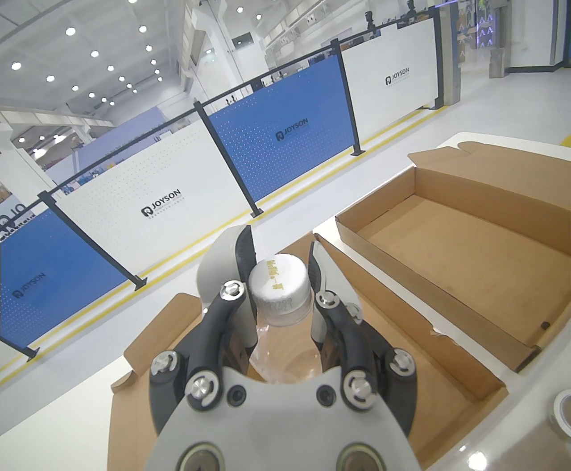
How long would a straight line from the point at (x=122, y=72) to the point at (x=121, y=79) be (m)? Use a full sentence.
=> The segment joining the point at (x=122, y=72) and the point at (x=121, y=79) has a length of 0.12 metres.
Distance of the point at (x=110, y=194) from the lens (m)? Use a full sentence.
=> The estimated depth of the point at (x=110, y=194) from the camera is 1.82 metres.
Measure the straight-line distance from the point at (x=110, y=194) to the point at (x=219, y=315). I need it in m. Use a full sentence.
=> From the point at (x=110, y=194) to the point at (x=219, y=315) it is 2.34 metres.
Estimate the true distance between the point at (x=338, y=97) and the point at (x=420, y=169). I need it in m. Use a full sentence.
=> The vector from the point at (x=338, y=97) to the point at (x=420, y=169) has a length of 2.31 metres.
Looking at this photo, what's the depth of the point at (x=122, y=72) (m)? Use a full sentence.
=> The point at (x=122, y=72) lies at roughly 3.29 metres from the camera.
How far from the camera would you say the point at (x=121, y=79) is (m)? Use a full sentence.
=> As far as I can tell, the point at (x=121, y=79) is 3.33 metres from the camera.
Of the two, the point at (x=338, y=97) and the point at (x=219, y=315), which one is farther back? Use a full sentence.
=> Comparing the point at (x=219, y=315) and the point at (x=338, y=97), the more distant object is the point at (x=338, y=97).
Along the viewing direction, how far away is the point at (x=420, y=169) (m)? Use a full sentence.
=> The range from the camera to the point at (x=420, y=169) is 0.43 metres.
